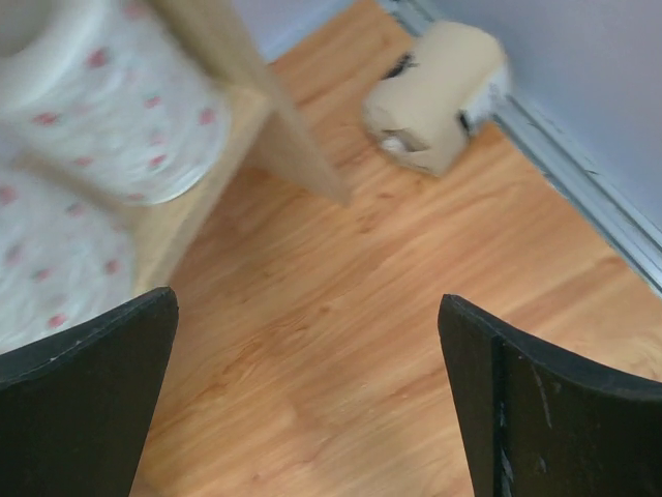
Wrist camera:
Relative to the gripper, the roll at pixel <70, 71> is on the left.
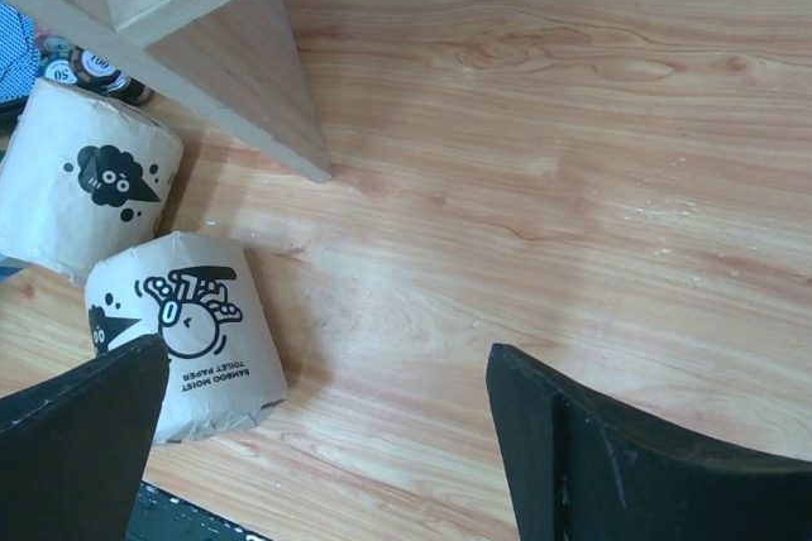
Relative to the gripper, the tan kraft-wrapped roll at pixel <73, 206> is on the left.
